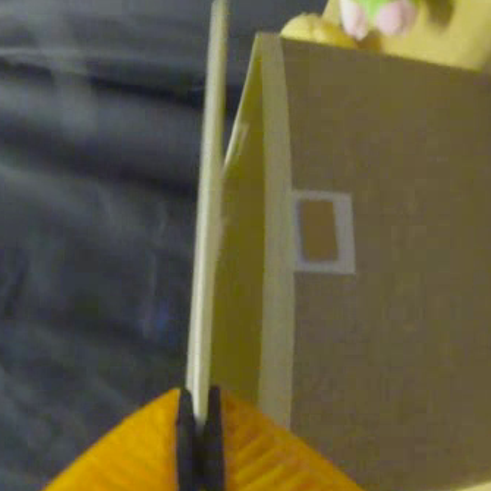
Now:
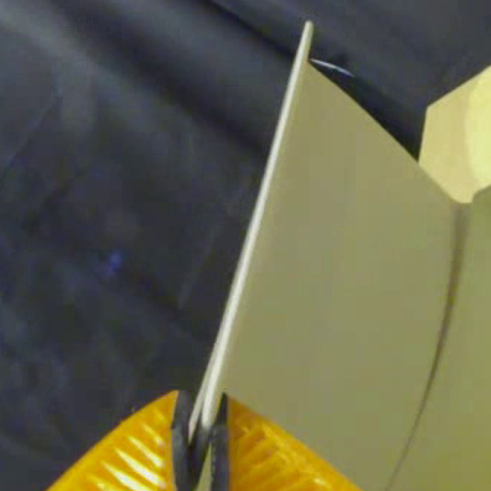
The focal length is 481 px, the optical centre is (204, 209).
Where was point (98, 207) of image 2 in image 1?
[56, 280]
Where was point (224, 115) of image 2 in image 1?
[129, 169]
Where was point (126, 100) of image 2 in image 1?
[46, 186]
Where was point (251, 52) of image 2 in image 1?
[136, 107]
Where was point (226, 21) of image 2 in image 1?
[101, 88]
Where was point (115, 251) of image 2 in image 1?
[81, 310]
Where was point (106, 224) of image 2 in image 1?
[66, 292]
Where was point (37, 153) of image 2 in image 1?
out of view
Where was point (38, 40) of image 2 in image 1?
out of view
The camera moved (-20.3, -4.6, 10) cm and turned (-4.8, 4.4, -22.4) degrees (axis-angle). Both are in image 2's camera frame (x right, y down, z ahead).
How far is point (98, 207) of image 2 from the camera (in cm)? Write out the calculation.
Match in image 1: (56, 280)
Lens distortion: too large to triangulate
Depth by eye ≈ 76.2 cm
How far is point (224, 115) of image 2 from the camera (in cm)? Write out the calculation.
Match in image 1: (129, 169)
Lens distortion: too large to triangulate
Depth by eye ≈ 89.4 cm
